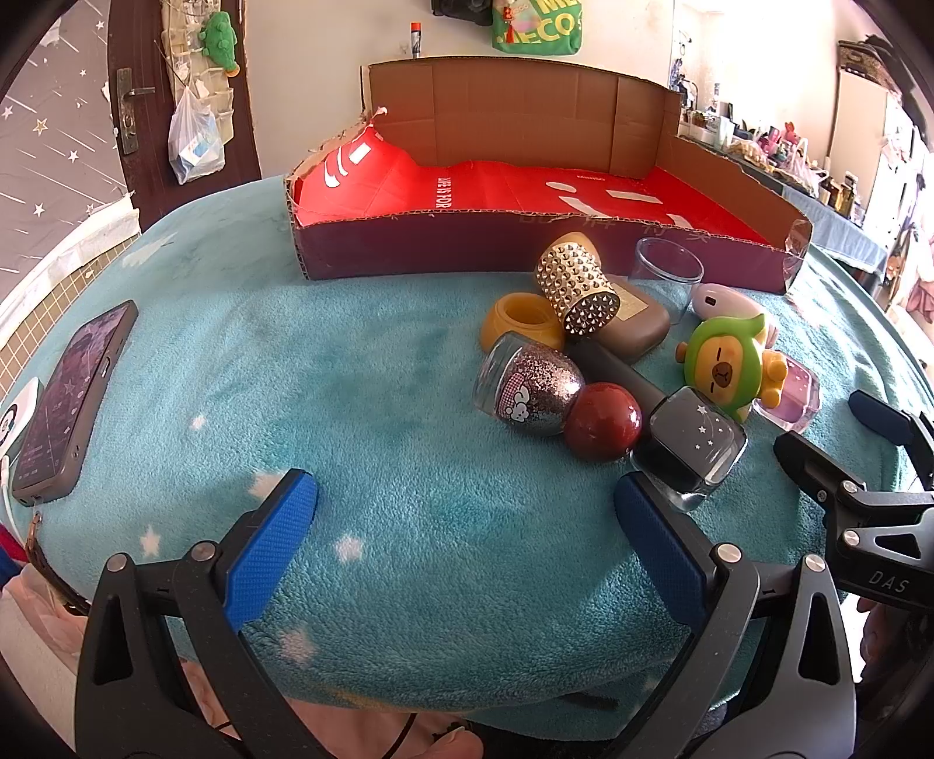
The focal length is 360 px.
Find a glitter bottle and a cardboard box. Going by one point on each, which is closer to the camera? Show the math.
Glitter bottle: at (526, 383), depth ≈ 11.1 cm
Cardboard box: at (444, 249), depth ≈ 18.2 cm
Comparison: 11.1 < 18.2
Closer to the camera: glitter bottle
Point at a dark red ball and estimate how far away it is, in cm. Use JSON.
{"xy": [603, 421], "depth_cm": 10.3}
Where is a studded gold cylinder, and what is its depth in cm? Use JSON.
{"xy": [578, 289], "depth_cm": 12.8}
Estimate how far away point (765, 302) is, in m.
0.19
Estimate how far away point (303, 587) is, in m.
0.08
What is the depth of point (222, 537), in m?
0.09
